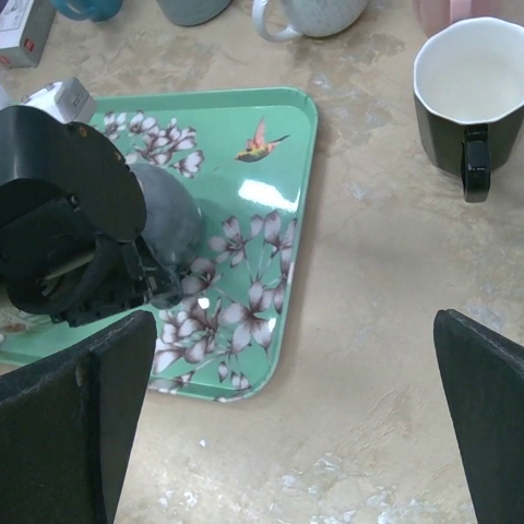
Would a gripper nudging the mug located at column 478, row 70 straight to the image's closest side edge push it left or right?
Right
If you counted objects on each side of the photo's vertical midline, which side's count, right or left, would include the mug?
Right
